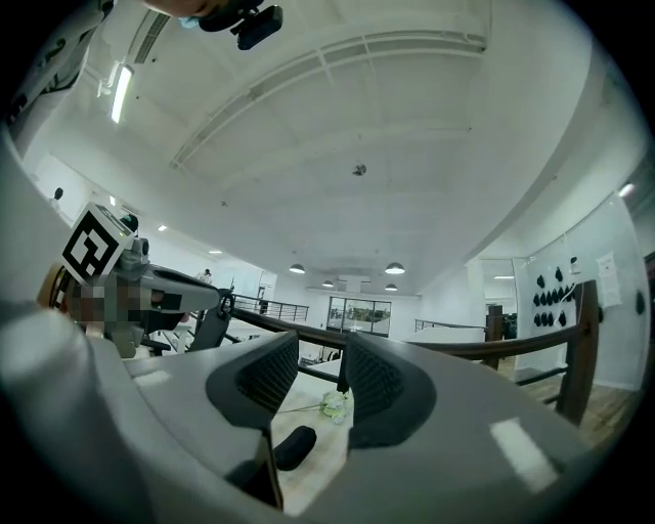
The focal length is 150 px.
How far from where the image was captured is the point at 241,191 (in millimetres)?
3477

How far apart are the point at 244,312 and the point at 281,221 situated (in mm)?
3939

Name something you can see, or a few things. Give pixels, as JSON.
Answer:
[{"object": "case", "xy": [294, 446]}]

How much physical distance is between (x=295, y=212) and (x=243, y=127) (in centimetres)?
239.2

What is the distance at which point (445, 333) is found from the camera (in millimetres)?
1586

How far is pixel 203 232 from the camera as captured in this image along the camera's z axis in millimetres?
3593

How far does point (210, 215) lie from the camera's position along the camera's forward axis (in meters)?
3.547

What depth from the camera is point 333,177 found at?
2.862 m

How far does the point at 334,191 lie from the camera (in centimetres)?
322.1

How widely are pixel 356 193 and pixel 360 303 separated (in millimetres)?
5169

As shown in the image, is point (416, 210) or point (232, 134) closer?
point (232, 134)

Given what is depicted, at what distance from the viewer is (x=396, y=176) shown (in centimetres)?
256.0

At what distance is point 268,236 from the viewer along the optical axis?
201.55 inches

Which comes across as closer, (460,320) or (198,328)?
(198,328)

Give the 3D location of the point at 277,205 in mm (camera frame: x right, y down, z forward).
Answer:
(-1217, -1368, 3855)

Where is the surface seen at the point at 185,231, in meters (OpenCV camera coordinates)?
(-3.647, -0.671, 3.241)

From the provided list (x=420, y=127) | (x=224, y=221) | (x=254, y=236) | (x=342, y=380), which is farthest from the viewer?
(x=254, y=236)

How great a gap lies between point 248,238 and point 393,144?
4.560 m
